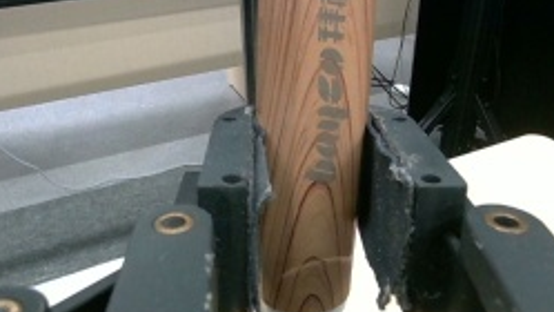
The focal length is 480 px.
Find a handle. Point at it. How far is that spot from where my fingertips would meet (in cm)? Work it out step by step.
Where the fingertips would meet: pixel (312, 143), depth ≈ 11.4 cm
Handle: pixel (312, 67), depth ≈ 9.5 cm
Forward = object depth - fingertip depth = 9.5 - 11.4 = -1.9 cm
Right of the fingertips ≈ -0.2 cm
Down from the fingertips ≈ -1.6 cm
Straight-line distance = √(forward² + right² + down²) = √((-1.9)² + (-0.2)² + (-1.6)²) = 2.5 cm
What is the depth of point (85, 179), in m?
1.647
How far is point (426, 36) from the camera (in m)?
1.496
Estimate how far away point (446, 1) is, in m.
1.441
